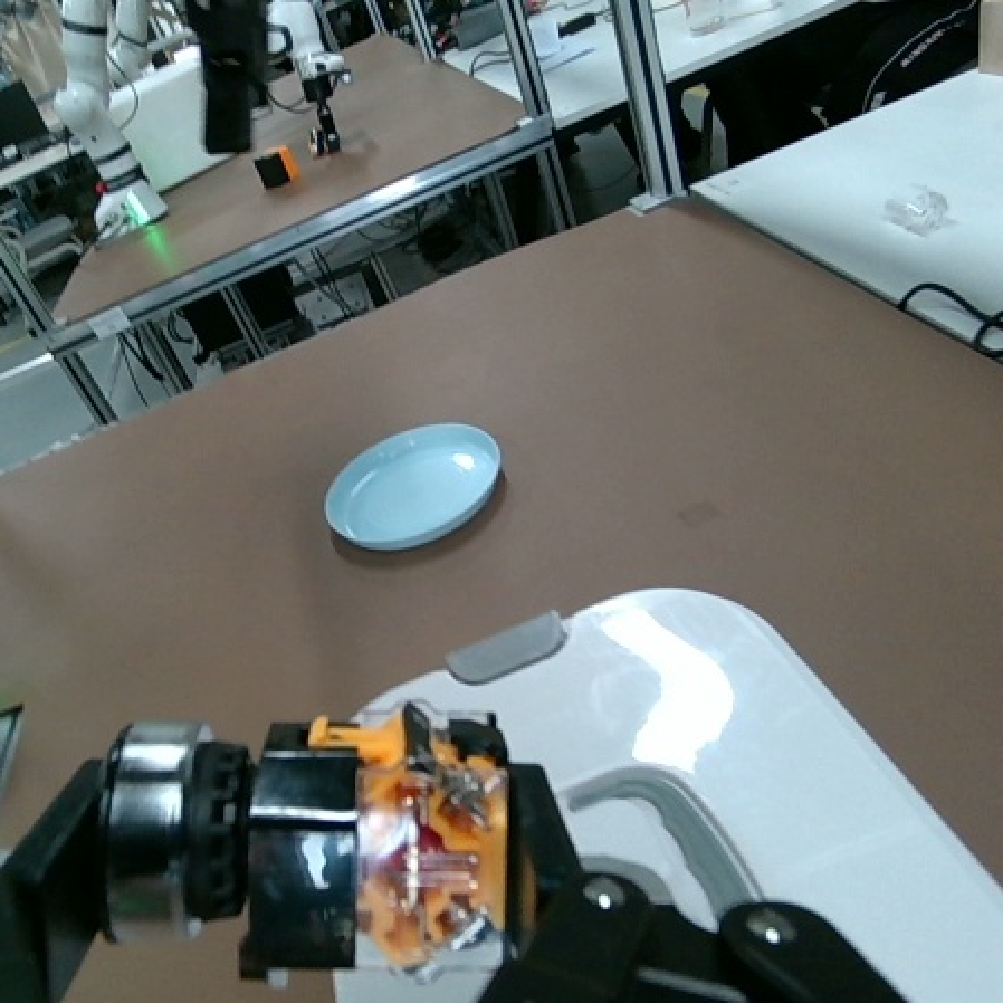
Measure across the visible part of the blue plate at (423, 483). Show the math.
Physical size ≈ 18.5 cm
Edge pixels: (326, 517), (500, 459)
Size in pixels = √((500 - 326)² + (517 - 459)²) = 183 px
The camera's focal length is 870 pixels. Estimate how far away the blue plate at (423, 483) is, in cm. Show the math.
Distance from the camera = focal length · physical size / size in pixels = 870 · 18.5 / 183 = 88.0 cm
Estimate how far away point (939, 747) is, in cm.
49.0
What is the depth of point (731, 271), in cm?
102.3
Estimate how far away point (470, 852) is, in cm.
13.2
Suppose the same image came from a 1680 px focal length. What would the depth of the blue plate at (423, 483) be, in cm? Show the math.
Distance from the camera = focal length · physical size / size in pixels = 1680 · 18.5 / 183 = 169.8 cm
